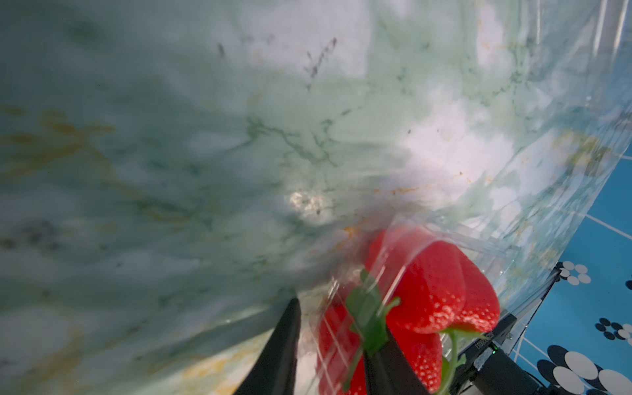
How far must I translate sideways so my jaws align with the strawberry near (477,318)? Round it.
Centering the tool tip on the strawberry near (477,318) calls for a sideways translation of 3in to the right.

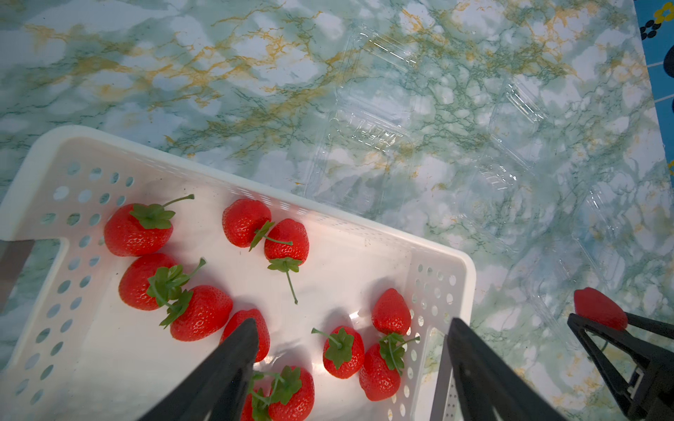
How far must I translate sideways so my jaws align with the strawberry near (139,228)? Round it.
Centering the tool tip on the strawberry near (139,228) calls for a sideways translation of 6in to the left.

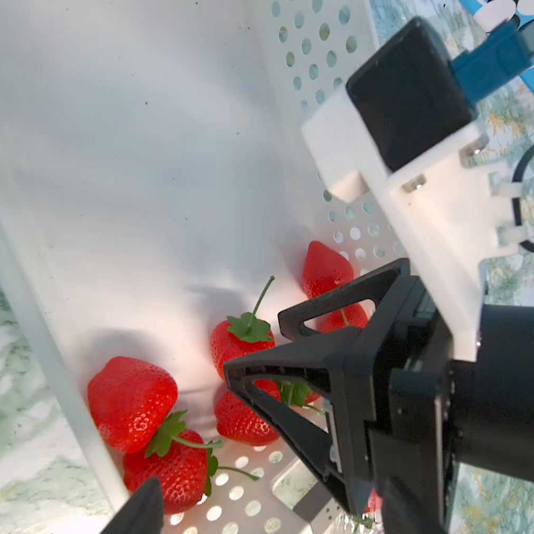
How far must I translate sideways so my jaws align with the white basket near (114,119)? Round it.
Centering the tool tip on the white basket near (114,119) calls for a sideways translation of 3in to the left.

